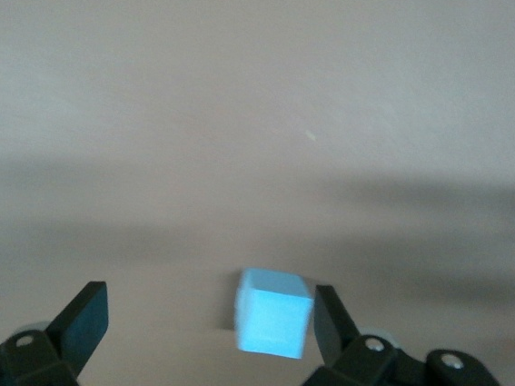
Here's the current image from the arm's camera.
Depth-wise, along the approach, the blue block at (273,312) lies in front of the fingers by 0.156 m.
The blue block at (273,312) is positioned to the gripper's right.
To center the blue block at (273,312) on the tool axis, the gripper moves 0.048 m right and 0.083 m down.
